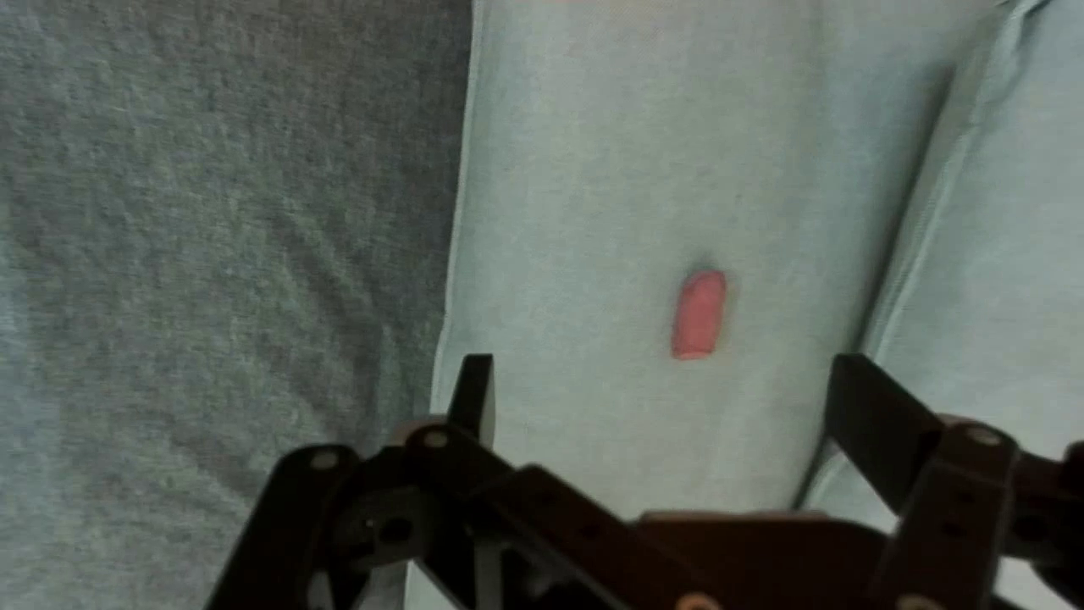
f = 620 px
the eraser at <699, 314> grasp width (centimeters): 2.9
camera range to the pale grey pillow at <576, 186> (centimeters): 33.2
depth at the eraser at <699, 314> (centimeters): 35.8
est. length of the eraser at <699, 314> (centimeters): 5.7
